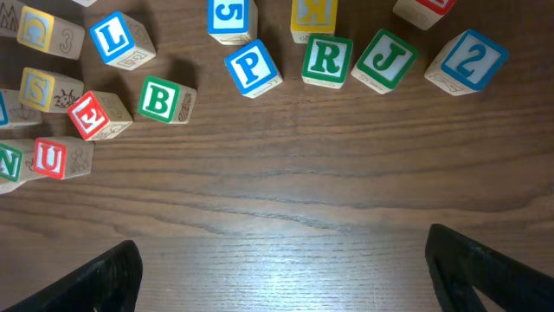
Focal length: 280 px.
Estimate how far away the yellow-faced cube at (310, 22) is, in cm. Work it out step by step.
Actual size ≈ 2.9 cm
Edges: (291, 22), (335, 22)
Size in pixels = 335 - 291 = 44 px
Distance from the camera = focal length · actual size / size in pixels = 280 · 2.9 / 44 = 18.5 cm
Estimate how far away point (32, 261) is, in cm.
28.5
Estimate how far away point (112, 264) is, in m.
0.081
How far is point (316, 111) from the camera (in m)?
0.224
